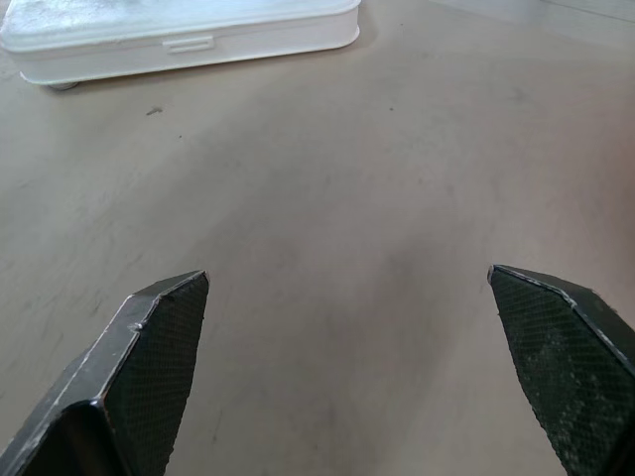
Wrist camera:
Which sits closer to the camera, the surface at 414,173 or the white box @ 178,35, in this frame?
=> the surface at 414,173
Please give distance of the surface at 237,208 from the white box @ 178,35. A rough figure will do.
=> 0.11 m
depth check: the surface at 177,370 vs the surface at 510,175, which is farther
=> the surface at 510,175
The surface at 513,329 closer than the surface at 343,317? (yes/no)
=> yes
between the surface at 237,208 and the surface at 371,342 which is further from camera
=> the surface at 237,208
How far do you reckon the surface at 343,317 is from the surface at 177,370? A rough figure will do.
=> 0.07 m
